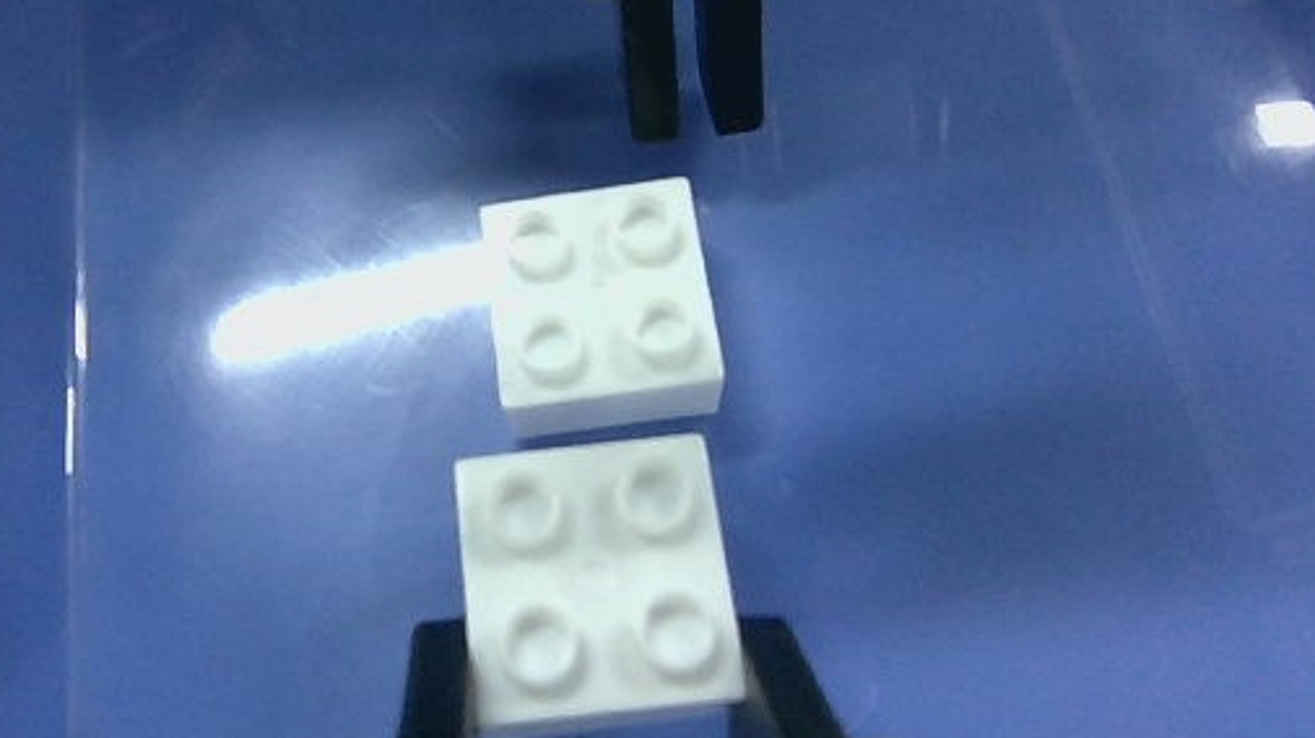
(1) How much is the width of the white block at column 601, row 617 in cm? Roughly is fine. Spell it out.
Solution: Three centimetres.
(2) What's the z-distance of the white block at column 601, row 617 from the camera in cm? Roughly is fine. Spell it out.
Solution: Fourteen centimetres.
